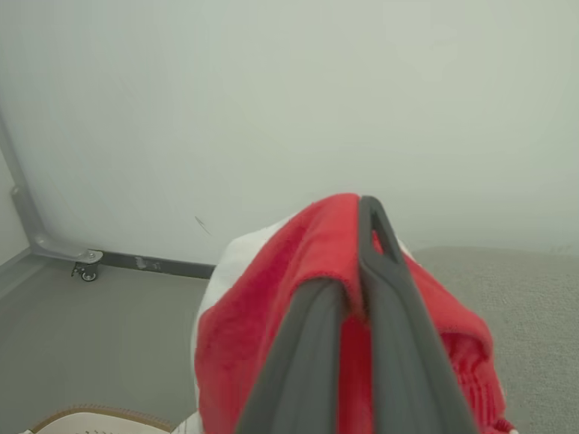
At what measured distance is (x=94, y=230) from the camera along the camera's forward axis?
102.5cm

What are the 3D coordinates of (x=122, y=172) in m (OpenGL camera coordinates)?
(-0.383, 0.105, -0.907)

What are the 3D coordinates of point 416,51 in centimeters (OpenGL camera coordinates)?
(21.2, 27.8, -58.3)

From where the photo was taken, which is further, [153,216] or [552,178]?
[153,216]

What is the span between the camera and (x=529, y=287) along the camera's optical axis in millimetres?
399

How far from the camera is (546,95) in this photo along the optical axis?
0.549m

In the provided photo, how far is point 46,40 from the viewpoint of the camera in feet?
2.591

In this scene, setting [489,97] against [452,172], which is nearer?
[489,97]

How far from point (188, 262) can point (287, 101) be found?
0.514m

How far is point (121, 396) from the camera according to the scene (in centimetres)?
74.0

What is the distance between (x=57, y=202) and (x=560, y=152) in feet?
3.747

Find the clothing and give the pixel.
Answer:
[301, 266]

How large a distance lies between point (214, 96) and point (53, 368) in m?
0.634

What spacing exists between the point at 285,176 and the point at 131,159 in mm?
361

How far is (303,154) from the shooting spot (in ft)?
2.456

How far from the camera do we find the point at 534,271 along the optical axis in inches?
16.67

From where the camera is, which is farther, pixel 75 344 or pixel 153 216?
pixel 153 216

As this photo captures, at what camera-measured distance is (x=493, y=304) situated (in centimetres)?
38.3
